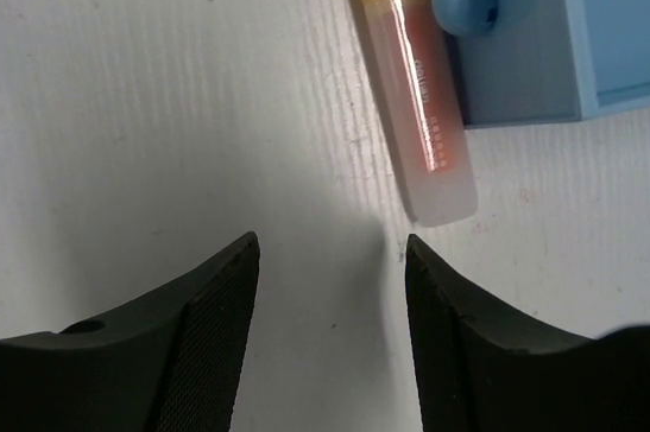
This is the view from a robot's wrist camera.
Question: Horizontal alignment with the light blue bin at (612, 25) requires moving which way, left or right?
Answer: Right.

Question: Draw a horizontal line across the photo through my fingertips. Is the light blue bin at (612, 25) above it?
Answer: Yes.

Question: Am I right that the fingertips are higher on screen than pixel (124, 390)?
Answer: Yes.

